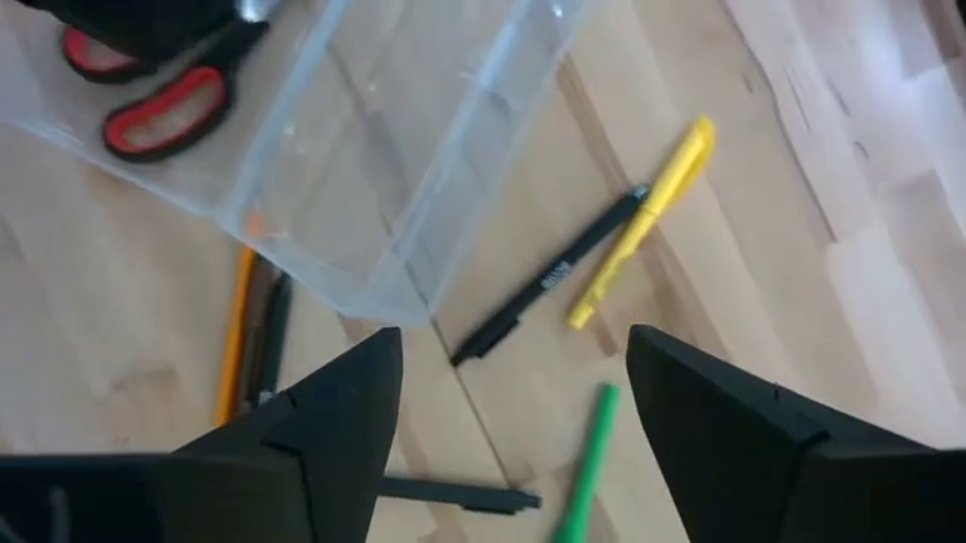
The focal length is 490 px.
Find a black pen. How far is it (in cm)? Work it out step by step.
Location: (491, 332)
Opposite edges: (455, 366), (648, 188)
Apparent size = sqrt((648 - 455)**2 + (366 - 188)**2) = 263 px
True size ~ 14.5 cm
Depth = focal length * true size / apparent size = 490 * 14.5 / 263 = 27.0 cm
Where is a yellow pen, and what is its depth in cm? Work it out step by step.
Location: (692, 156)
Opposite edges: (578, 327), (713, 123)
Apparent size = sqrt((713 - 578)**2 + (327 - 123)**2) = 245 px
True size ~ 13.8 cm
Depth = focal length * true size / apparent size = 490 * 13.8 / 245 = 27.6 cm
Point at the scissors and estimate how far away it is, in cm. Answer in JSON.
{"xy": [145, 130], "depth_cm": 25.6}
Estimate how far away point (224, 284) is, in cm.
26.0
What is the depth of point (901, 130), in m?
0.29
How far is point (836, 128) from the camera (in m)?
0.28
